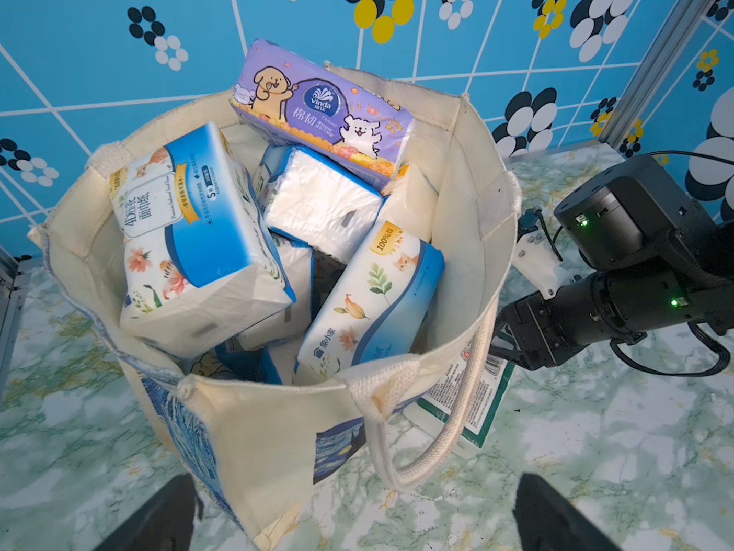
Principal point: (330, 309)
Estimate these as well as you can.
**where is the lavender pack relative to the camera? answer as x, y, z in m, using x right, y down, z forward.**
(-0.023, -0.133, 0.268)

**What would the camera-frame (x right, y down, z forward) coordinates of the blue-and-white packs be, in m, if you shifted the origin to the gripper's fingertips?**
(0.014, -0.044, 0.159)

